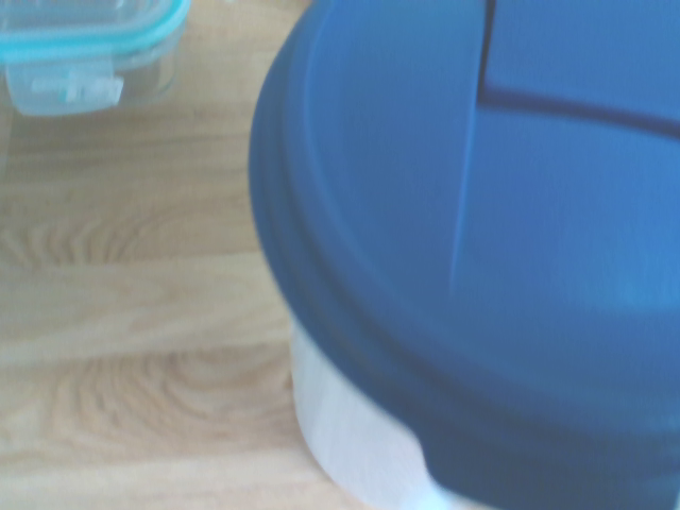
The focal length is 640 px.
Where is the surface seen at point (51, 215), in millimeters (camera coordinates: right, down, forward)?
(-158, -18, 354)

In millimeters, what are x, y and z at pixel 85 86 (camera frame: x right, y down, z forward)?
(-136, -86, 345)

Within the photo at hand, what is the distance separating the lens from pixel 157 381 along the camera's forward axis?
321 mm

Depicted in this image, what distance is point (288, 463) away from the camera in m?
0.31

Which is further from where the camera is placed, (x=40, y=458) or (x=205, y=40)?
(x=205, y=40)

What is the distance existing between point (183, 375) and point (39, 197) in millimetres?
131

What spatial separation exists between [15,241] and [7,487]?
0.12m

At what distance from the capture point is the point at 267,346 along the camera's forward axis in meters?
0.33

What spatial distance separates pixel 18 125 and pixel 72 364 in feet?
0.49

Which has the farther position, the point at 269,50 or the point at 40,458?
the point at 269,50

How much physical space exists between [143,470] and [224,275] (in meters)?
0.10

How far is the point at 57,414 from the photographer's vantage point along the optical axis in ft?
1.02

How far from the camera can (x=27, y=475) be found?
11.71 inches

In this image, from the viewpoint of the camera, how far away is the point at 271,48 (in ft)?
1.37

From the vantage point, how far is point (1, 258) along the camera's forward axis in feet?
1.12

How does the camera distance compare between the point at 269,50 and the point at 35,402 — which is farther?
the point at 269,50

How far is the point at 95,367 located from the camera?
321 mm
